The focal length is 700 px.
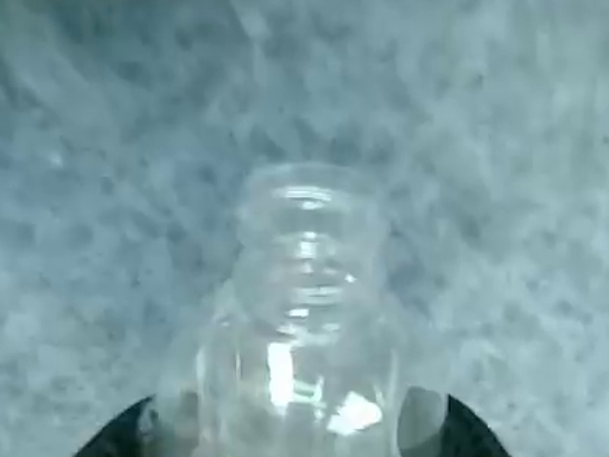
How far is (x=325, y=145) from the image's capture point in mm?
116

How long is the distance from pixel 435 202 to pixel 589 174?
25mm

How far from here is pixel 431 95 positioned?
0.369 ft

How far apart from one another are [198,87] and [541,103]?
0.054 meters

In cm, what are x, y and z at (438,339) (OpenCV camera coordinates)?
(2.4, 2.0, 12.5)

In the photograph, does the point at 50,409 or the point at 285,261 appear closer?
the point at 285,261

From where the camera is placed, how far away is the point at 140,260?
0.125 metres

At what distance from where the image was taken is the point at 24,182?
121 mm

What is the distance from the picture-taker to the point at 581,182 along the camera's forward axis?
11.6cm

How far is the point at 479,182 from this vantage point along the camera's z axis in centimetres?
11.7

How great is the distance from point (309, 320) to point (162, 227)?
0.031 meters

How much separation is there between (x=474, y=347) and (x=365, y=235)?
0.032 m

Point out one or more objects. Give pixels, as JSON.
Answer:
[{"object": "clear bottle", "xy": [302, 356]}]

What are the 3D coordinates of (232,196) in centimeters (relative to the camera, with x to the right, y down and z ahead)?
(-1.2, -0.5, 12.0)

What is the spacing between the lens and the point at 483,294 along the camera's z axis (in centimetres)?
12.4

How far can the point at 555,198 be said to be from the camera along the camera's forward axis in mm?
117

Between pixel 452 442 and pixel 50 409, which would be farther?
pixel 50 409
